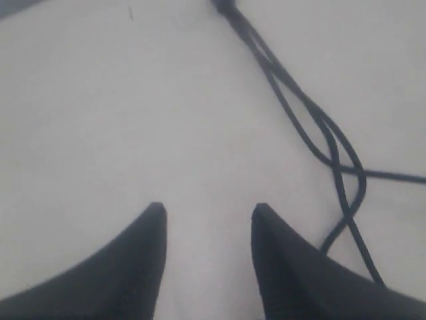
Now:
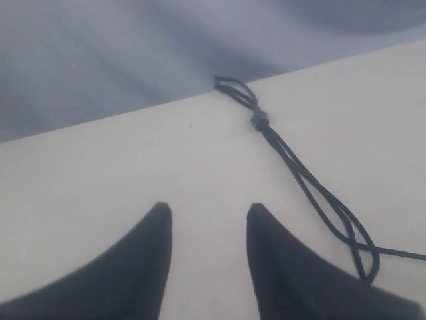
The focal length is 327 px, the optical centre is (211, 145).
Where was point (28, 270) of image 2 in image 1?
out of view
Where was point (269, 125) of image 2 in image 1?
[236, 6]
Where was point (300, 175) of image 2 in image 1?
[276, 78]
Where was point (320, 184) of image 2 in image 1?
[300, 88]
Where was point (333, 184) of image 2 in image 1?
[317, 87]
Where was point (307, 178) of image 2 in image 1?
[284, 82]
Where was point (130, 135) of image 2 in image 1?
[57, 37]
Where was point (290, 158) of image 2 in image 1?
[264, 54]
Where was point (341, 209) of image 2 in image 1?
[324, 121]
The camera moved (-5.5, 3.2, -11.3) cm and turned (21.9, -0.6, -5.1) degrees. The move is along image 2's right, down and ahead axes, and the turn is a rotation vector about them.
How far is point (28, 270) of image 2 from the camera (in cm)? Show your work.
Same point in image 1: out of view, so can't triangulate
Depth by eye ≈ 42.3 cm
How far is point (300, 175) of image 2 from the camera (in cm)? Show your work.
Same point in image 1: (276, 78)
Lens distortion: small
Without the rotation = (276, 78) rotated by (-21.9, 0.6, 5.1) degrees = (280, 211)
Shift in y = 211 - 175 = 36 px
Pixels from centre = 211 - 145 = 66 px
Depth = (focal length * move down - pixels from centre * move ahead) / shift = (327 * 3.2 - 66 * (-11.3)) / 36 = (1046.4 - (-745.8)) / 36 = 1792.2 / 36 = 49.8 cm
